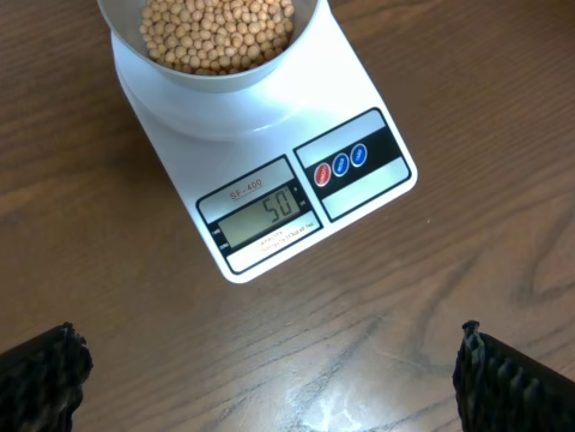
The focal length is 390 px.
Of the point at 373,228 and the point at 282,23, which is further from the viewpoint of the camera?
the point at 373,228

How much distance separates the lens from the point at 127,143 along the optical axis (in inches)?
10.58

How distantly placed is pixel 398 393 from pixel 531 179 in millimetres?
188

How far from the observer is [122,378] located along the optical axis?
250 mm

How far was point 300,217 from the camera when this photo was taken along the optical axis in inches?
10.23

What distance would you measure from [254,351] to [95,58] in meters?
0.23

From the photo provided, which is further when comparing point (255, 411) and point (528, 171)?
point (528, 171)

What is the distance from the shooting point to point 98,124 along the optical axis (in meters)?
0.27

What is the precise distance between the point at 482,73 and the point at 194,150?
229 millimetres

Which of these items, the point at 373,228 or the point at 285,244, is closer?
the point at 285,244

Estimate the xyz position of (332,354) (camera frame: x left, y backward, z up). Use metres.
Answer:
(-0.031, -0.268, -0.095)

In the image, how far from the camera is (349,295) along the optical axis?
274 millimetres

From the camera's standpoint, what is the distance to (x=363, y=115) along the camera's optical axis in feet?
0.88

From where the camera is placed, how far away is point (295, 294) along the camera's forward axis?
270mm

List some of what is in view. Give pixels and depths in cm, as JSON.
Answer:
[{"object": "bowl", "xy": [209, 78], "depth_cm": 20.0}]

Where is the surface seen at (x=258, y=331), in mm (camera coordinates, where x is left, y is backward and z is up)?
(20, -264, -79)

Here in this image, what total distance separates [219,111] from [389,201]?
129mm

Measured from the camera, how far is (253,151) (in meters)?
0.26
